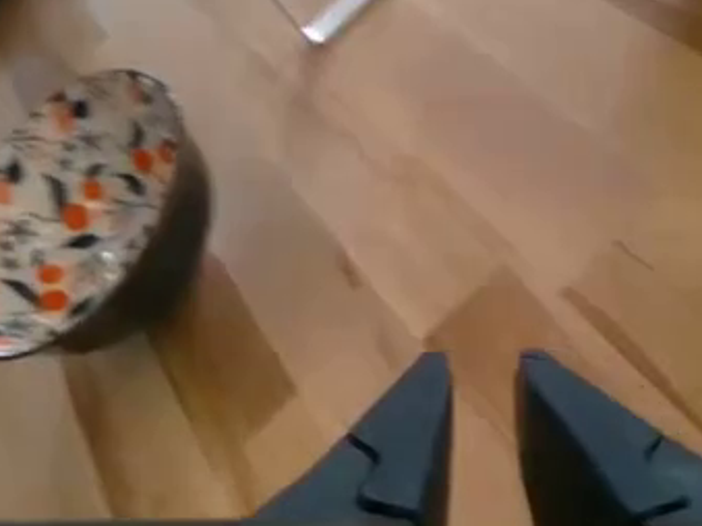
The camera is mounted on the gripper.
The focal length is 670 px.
Q: Which lies at a shorter distance from the camera: the spot at pixel 330,127 or the spot at pixel 506,230?
A: The spot at pixel 506,230
Q: What is the true 3D distance from the floral bowl at 61,218 to the spot at pixel 326,487?
A: ~281 mm
Q: Depth reading at the floral bowl at 61,218?
A: ~312 mm
Q: Find the distance between the spot at pixel 63,197 and the camera.
A: ~312 mm
Q: Estimate the distance from the camera to the spot at pixel 326,487.
A: ~64 mm
Q: Tell me the distance between the camera and the spot at pixel 315,104.
A: ~297 mm
